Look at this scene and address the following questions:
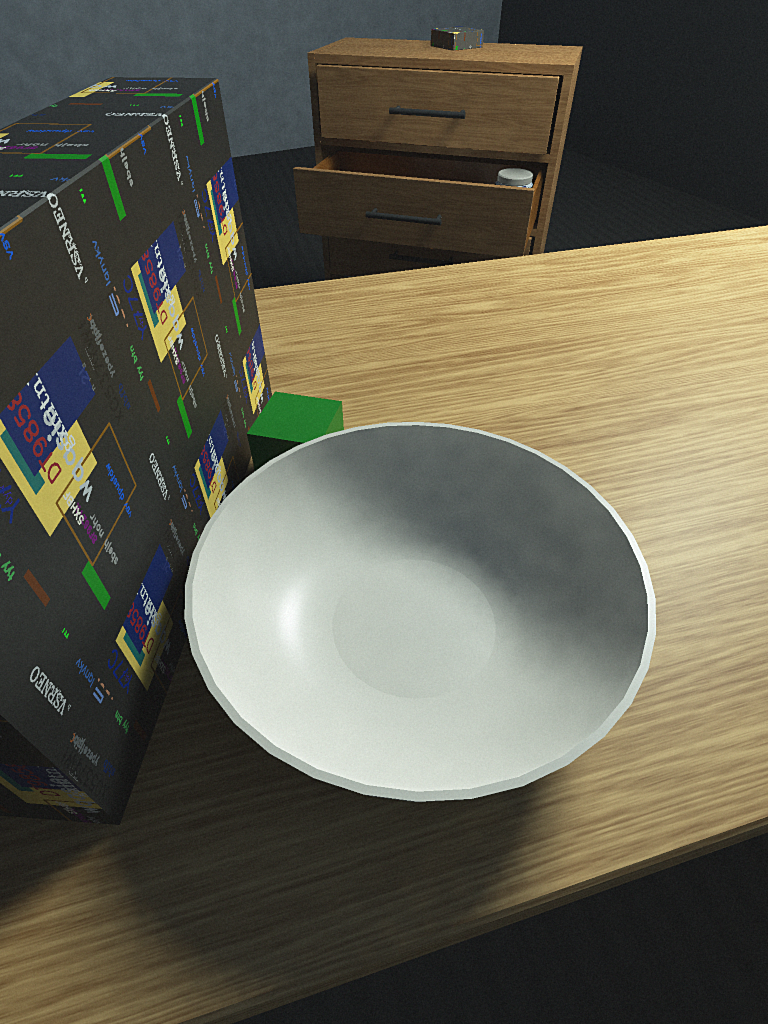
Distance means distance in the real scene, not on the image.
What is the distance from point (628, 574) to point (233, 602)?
0.177 metres

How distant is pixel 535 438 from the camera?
0.390 meters

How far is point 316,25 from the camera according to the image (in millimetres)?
3030

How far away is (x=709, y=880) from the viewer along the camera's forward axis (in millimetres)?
792

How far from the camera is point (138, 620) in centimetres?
23.0

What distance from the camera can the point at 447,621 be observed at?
0.930ft

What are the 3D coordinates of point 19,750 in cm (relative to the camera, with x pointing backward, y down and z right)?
(-17.3, 7.2, -10.9)

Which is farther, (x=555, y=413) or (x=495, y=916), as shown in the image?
(x=555, y=413)

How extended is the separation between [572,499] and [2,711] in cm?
24.5

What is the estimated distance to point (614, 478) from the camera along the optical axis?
361 millimetres

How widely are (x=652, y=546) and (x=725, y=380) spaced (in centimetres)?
19.9

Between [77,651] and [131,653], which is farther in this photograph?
[131,653]

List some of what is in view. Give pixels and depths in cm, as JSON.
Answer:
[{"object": "bowl", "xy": [420, 611], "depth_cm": 28.8}]

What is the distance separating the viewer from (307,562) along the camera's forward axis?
30.1 cm

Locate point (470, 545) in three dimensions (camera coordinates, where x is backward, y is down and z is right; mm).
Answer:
(-313, 18, 47)

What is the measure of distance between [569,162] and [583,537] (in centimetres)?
356.1

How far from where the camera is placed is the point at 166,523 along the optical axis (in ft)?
0.827

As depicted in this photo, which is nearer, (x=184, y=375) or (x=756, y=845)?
(x=184, y=375)
